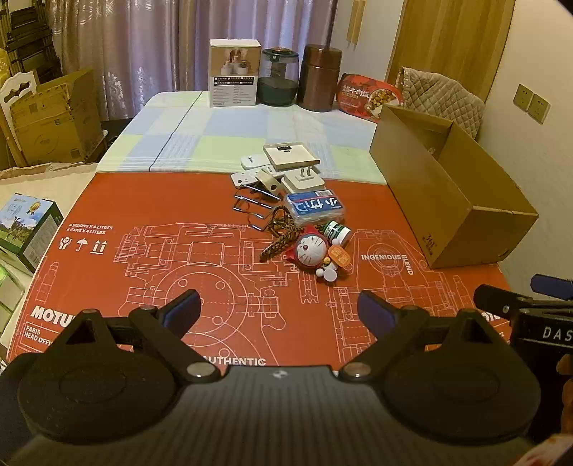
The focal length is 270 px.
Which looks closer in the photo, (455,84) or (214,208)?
(214,208)

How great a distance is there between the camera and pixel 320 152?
1.846ft

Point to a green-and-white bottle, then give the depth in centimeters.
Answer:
(336, 231), 36.6 centimeters

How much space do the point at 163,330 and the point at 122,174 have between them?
0.480m

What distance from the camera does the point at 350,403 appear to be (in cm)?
4.8

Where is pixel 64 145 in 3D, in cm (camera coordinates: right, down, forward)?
(-97.4, -37.2, 87.5)

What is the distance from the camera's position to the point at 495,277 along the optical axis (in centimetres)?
36.4

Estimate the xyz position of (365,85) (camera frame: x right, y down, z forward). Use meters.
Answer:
(0.251, -0.418, 0.681)

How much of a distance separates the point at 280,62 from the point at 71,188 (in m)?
0.867

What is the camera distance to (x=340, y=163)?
1.775 feet

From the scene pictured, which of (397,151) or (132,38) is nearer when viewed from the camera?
(397,151)

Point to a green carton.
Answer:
(27,229)

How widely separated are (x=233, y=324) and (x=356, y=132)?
1.907ft

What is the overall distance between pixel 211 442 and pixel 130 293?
311 millimetres

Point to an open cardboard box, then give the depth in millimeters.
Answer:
(448, 201), 320 millimeters

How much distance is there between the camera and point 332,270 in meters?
0.323

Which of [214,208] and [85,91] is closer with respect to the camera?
[214,208]

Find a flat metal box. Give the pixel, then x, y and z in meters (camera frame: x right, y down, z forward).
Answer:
(290,156), at (0.020, -0.137, 0.501)

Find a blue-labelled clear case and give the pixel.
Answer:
(315, 207)

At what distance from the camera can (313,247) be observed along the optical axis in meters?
0.323

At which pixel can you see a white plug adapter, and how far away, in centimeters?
(303, 181), 44.1 centimeters

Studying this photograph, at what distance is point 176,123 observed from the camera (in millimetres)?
596

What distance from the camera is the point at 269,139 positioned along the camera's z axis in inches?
22.70
